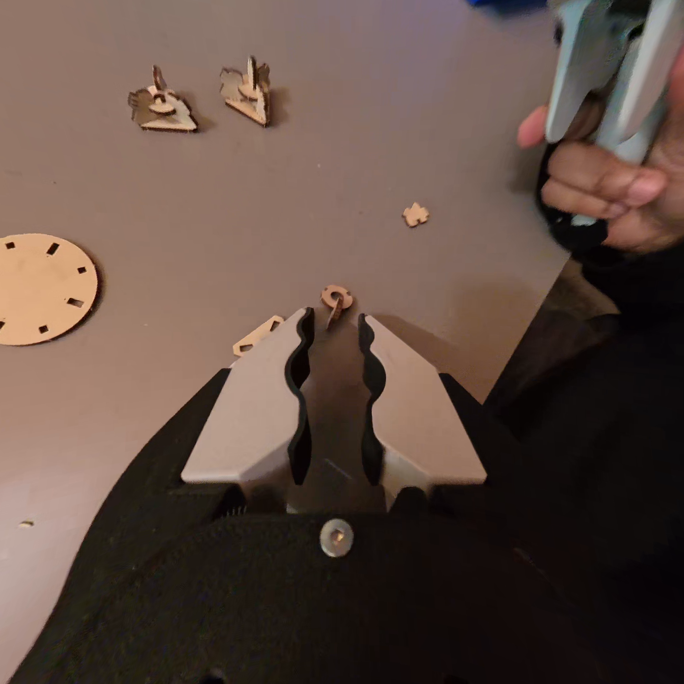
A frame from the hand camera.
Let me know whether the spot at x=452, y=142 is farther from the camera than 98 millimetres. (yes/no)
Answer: Yes
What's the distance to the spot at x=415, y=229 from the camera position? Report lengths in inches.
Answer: 7.2 inches, roughly.
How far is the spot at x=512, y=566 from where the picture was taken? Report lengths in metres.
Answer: Looks like 0.047 metres.
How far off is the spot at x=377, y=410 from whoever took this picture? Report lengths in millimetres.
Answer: 80 millimetres.
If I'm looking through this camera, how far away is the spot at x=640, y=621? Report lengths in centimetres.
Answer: 13.0 centimetres from the camera.
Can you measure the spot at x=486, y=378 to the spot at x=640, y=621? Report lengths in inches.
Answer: Best guess: 4.8 inches.
